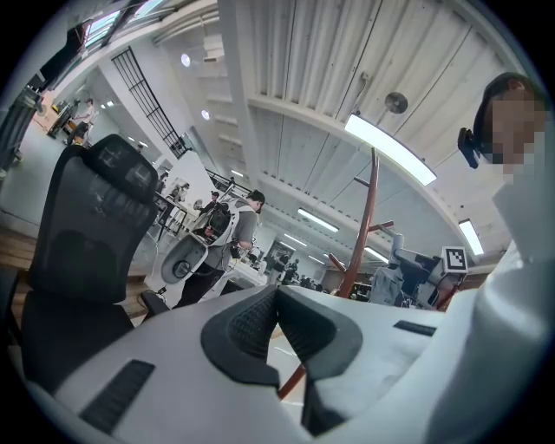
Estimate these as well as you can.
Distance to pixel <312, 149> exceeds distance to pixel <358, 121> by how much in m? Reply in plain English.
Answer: Seen from the camera, pixel <312, 149> lies further off than pixel <358, 121> by about 1.05 m.
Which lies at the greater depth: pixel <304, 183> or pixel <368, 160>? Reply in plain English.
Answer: Of the pair pixel <304, 183> and pixel <368, 160>, the one farther out is pixel <304, 183>.
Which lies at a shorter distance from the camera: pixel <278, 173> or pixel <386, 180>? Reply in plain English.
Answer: Between pixel <278, 173> and pixel <386, 180>, the one that comes first in depth is pixel <386, 180>.
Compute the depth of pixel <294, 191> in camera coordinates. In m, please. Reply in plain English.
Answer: The camera sees pixel <294, 191> at a depth of 3.39 m.
